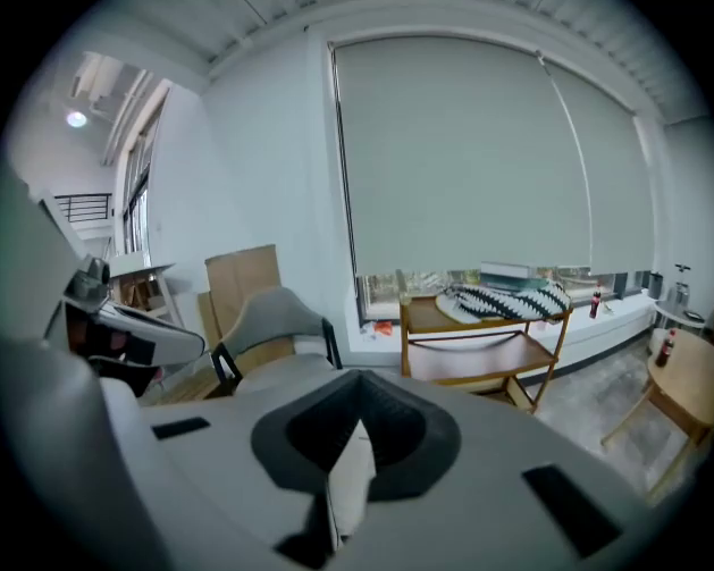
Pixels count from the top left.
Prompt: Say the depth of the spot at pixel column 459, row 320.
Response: Roughly 0.503 m

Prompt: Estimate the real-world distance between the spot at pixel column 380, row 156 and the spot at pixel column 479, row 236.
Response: Roughly 0.716 m

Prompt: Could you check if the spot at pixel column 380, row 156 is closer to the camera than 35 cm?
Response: No

